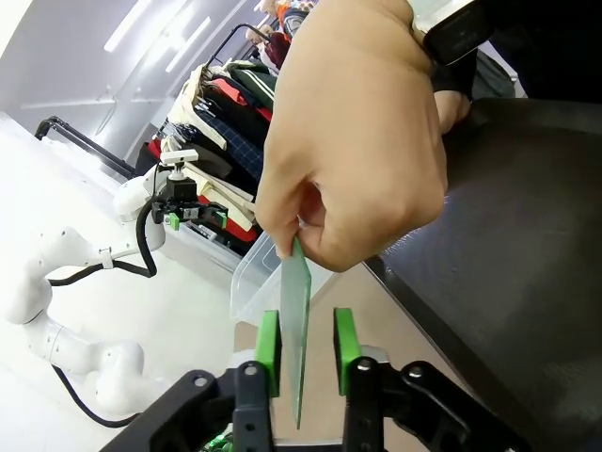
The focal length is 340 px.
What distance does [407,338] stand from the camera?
38.7 centimetres

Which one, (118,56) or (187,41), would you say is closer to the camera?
(118,56)

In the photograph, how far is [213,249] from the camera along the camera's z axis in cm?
217.2

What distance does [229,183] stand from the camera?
179.6cm

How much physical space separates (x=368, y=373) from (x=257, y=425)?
0.04 meters

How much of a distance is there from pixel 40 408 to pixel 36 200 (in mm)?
1844

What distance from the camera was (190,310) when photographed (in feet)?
6.04

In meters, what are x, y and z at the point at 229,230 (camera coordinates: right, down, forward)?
(-0.428, -0.024, 2.000)

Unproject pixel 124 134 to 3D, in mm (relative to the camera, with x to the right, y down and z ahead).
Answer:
(-2617, -1477, 4409)

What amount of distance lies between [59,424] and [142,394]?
7.788 feet

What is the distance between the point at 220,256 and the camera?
7.091ft

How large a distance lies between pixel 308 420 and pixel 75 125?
354.6 cm

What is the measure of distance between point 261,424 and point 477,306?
245mm

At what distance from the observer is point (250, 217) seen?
1.88 metres

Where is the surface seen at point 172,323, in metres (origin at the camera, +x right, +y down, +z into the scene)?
(-0.754, 0.521, 1.844)

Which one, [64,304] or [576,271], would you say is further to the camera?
[64,304]

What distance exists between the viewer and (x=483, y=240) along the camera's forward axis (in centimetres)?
29.6

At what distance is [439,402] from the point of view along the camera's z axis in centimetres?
8.5

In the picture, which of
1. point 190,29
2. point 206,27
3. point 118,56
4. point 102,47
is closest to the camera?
point 102,47

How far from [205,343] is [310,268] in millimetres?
1569

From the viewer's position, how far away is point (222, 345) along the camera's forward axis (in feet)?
6.37

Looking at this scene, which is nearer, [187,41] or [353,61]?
[353,61]

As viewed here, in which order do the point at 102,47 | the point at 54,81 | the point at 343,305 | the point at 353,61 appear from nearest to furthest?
1. the point at 353,61
2. the point at 343,305
3. the point at 54,81
4. the point at 102,47
